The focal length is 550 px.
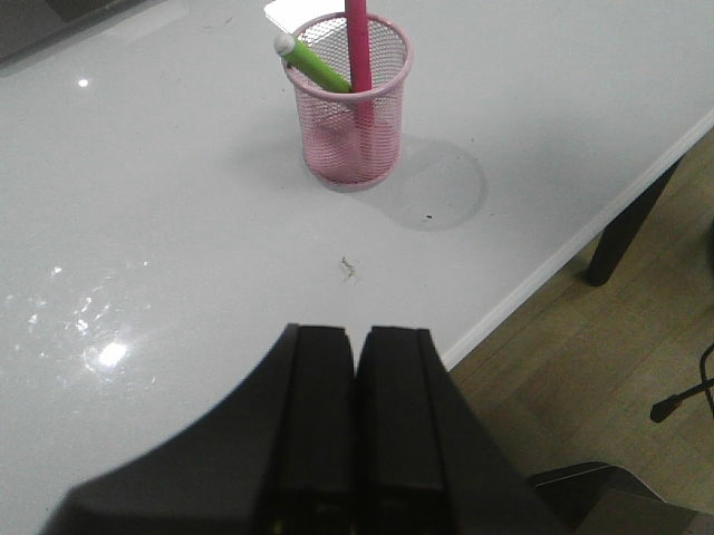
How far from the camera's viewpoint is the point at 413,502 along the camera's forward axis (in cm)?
6.9

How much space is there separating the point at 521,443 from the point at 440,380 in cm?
110.9

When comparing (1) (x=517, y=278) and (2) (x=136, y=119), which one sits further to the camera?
(2) (x=136, y=119)

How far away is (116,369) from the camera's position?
14.27 inches

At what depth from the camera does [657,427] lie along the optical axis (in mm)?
1100

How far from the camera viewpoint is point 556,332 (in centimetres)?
121.1

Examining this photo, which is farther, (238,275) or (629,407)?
(629,407)

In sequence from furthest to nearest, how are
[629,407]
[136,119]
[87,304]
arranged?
[629,407] > [136,119] > [87,304]

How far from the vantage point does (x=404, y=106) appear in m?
0.479

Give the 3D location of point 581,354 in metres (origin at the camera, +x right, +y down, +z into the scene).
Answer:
(0.480, 0.241, 1.182)

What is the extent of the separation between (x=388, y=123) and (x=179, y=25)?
0.285m

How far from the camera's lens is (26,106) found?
493 mm

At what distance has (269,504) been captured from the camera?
2.68 inches

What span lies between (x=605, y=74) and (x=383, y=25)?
22.6cm

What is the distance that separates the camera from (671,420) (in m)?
1.105

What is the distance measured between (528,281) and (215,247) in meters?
0.228

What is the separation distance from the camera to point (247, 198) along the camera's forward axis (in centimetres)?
43.2

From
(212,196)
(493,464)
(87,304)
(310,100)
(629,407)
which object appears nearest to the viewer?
(493,464)

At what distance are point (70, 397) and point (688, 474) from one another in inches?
44.40

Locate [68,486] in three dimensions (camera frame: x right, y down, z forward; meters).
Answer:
(-0.171, 0.144, 0.325)

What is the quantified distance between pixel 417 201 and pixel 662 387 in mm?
980

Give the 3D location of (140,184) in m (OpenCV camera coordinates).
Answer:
(-0.175, -0.047, 0.442)

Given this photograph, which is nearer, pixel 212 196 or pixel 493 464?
pixel 493 464
